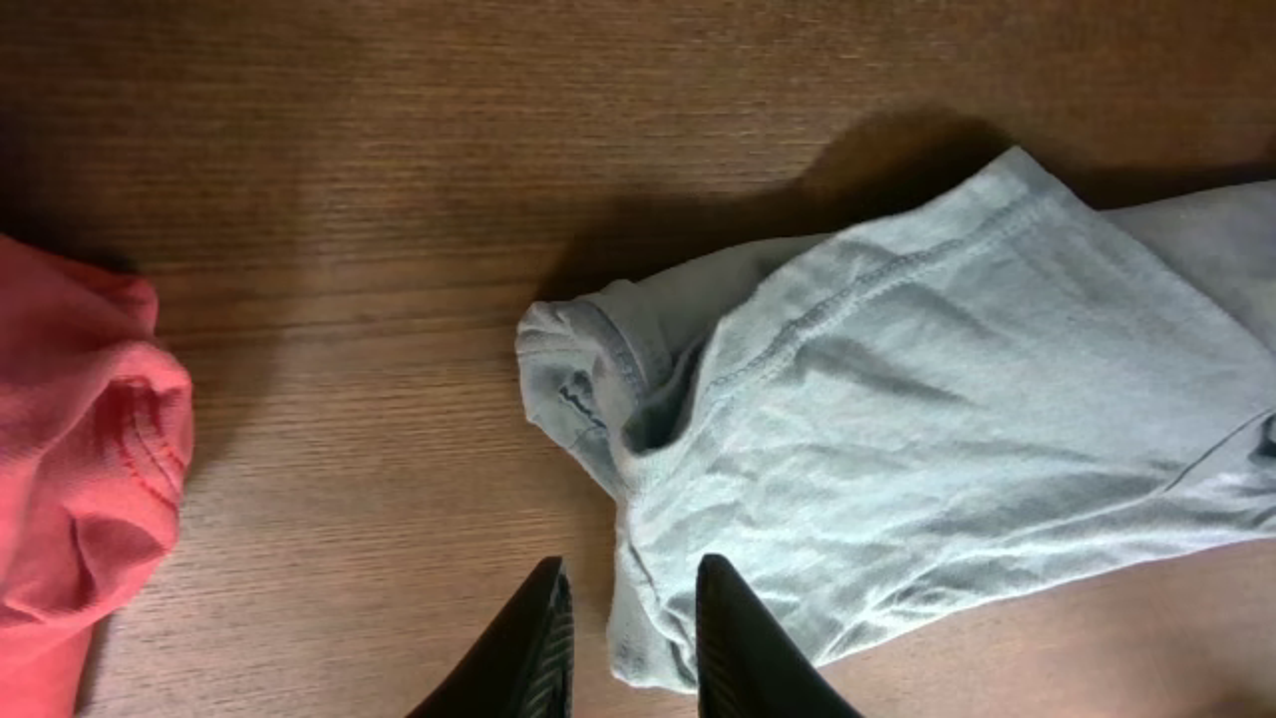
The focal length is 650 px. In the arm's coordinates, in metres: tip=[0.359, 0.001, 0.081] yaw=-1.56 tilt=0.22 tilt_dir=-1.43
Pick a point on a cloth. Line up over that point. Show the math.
Cloth: at (94, 387)
Spot straight below the gripper: (569, 362)
Gap right in the picture ≈ -0.081 m
Gap up in the picture ≈ 0.023 m (measured parallel to the ground, though from here the point appears below the landing spot)
Picture right, in the arm's axes = (cos(yaw), sin(yaw)) = (cos(-1.56), sin(-1.56)) = (0.011, -1.000)
Picture up, in the arm's axes = (-sin(yaw), cos(yaw)) = (1.000, 0.011)
Move = gap right × picture right + gap up × picture up = -0.081 × (0.011, -1.000) + 0.023 × (1.000, 0.011) = (0.022, 0.081) m
Target = tip + move = (0.359, 0.001) + (0.022, 0.081) = (0.381, 0.082) m
Length of the move = √(0.022² + 0.081²) = 0.084 m
Already lined up (within 0.02 m)? 0.084 ≥ 0.02, so no
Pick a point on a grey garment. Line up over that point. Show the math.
Grey garment: at (928, 407)
Spot straight below the gripper: (569, 362)
Gap right in the picture ≈ 0.102 m
Gap up in the picture ≈ -0.018 m
Picture right, in the arm's axes = (cos(yaw), sin(yaw)) = (cos(-1.56), sin(-1.56)) = (0.011, -1.000)
Picture up, in the arm's axes = (-sin(yaw), cos(yaw)) = (1.000, 0.011)
Move = gap right × picture right + gap up × picture up = 0.102 × (0.011, -1.000) + (-0.018) × (1.000, 0.011) = (-0.017, -0.102) m
Target = tip + move = (0.359, 0.001) + (-0.017, -0.102) = (0.342, -0.101) m
Length of the move = √((-0.017)² + (-0.102)²) = 0.103 m
Already lined up (within 0.02 m)? 0.103 ≥ 0.02, so no
